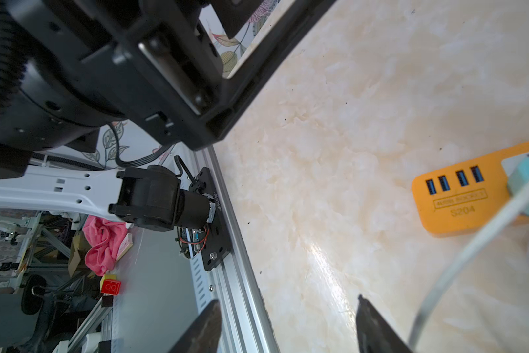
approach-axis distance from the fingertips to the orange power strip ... 8.9 cm
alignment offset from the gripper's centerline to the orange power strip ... right 13.2 cm, then up 0.9 cm
